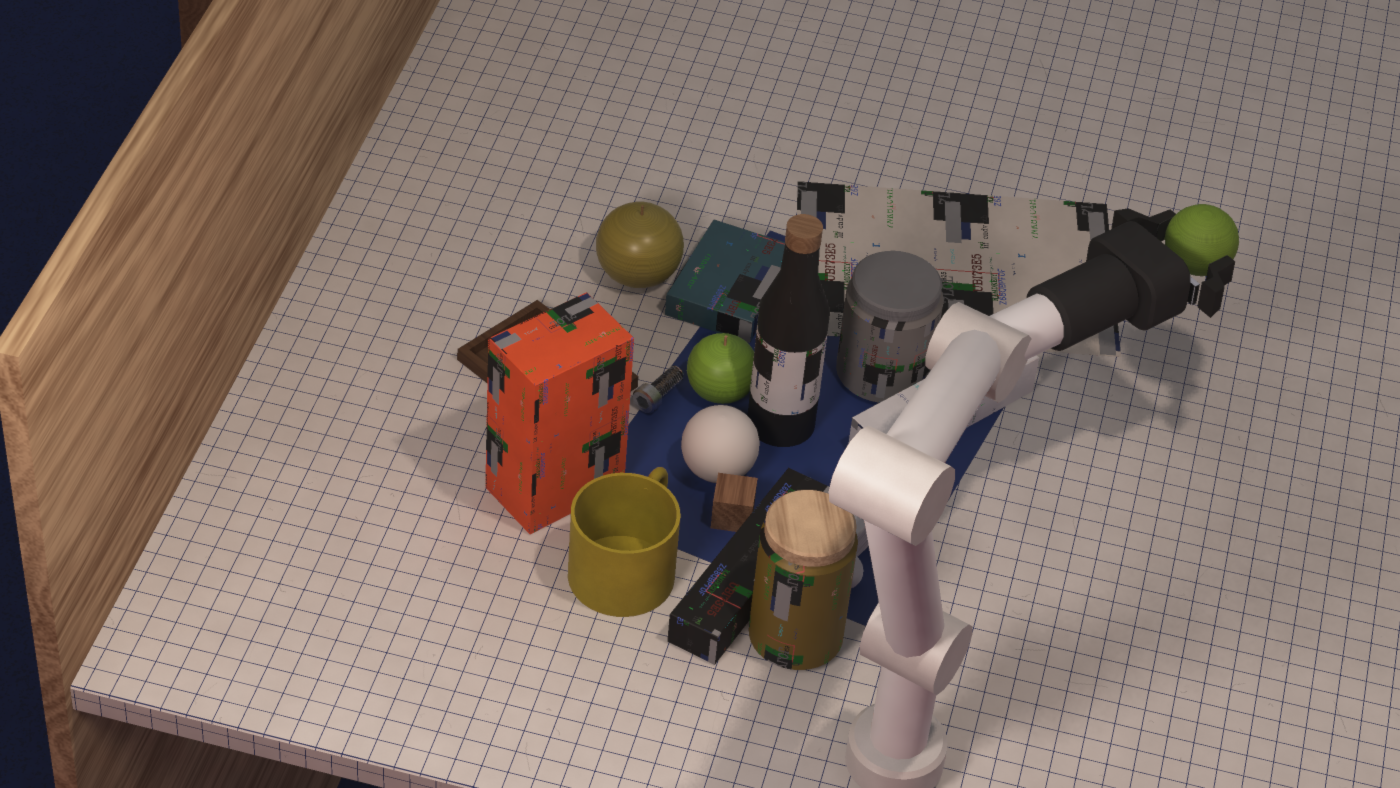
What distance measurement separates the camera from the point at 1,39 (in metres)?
4.211

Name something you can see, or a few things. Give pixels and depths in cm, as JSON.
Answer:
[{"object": "ball", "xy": [720, 442], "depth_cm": 247.7}, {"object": "box", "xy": [556, 408], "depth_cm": 237.9}]

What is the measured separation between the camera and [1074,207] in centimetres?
280.9

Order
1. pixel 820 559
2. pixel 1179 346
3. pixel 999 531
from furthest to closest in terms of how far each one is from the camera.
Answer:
pixel 1179 346
pixel 999 531
pixel 820 559

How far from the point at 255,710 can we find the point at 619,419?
0.386 metres

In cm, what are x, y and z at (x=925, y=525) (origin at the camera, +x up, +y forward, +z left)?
(-8.8, 197.5, -15.1)

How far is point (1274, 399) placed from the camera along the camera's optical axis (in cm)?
264.2

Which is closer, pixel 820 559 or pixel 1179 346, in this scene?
pixel 820 559

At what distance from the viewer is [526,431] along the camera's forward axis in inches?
94.09

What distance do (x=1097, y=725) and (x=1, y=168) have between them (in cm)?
216.4

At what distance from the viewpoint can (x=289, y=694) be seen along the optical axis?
91.80 inches

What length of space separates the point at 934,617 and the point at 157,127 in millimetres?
693

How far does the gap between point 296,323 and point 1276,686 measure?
2.994 feet

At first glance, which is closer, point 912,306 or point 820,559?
point 820,559

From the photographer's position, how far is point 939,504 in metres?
1.982

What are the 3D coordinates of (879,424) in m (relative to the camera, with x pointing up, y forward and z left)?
(-0.026, 2.525, -0.154)

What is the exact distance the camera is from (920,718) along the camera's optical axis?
88.58 inches

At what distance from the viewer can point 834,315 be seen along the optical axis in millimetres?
2681
